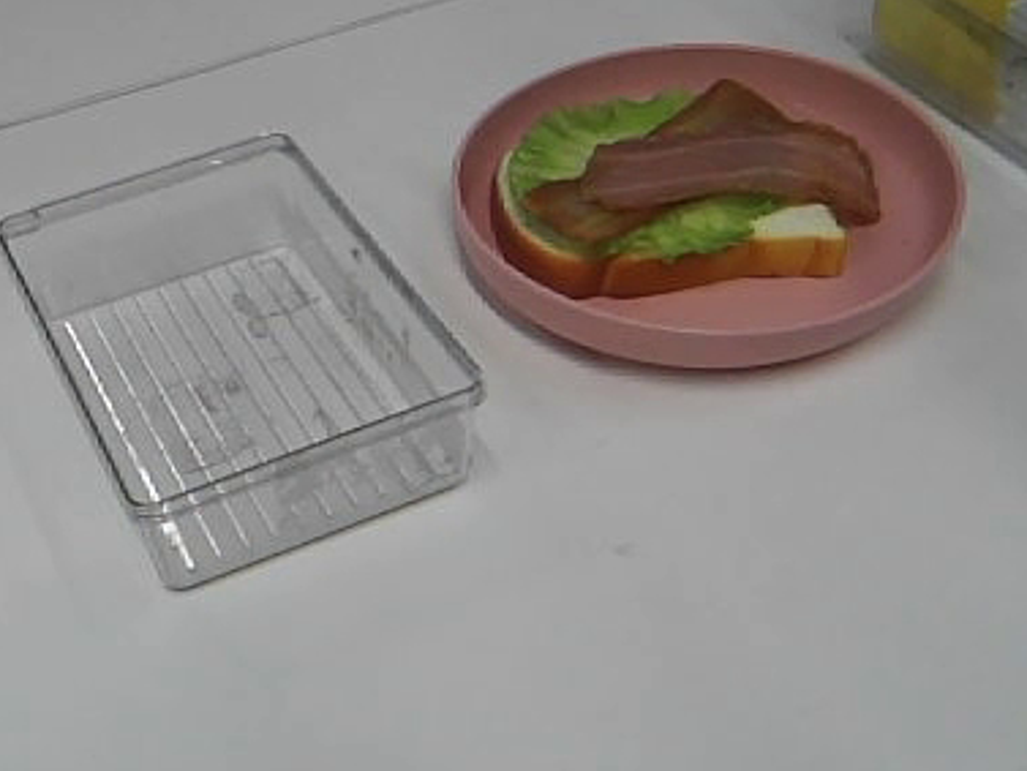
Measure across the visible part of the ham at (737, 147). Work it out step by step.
Real size ≈ 10.5 cm
Edges: (613, 142), (863, 154)
Apparent size = √((863 − 613)² + (154 − 142)²) = 250 px
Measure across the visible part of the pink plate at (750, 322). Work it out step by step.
Real size ≈ 20.4 cm
Edges: (456, 205), (962, 205)
Apparent size = 962 − 456 = 506 px
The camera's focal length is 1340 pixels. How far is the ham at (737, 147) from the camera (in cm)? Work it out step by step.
Distance = focal length × real size ÷ apparent size = 1340 × 10.5 ÷ 250 = 56.3 cm
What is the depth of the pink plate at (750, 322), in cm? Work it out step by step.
Distance = focal length × real size ÷ apparent size = 1340 × 20.4 ÷ 506 = 54.0 cm
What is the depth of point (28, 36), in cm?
75.7
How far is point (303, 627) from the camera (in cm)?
46.3
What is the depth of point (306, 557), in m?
0.485
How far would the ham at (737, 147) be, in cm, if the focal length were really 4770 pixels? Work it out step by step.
Distance = focal length × real size ÷ apparent size = 4770 × 10.5 ÷ 250 = 200.3 cm
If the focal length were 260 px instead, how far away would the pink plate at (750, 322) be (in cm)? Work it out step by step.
Distance = focal length × real size ÷ apparent size = 260 × 20.4 ÷ 506 = 10.5 cm
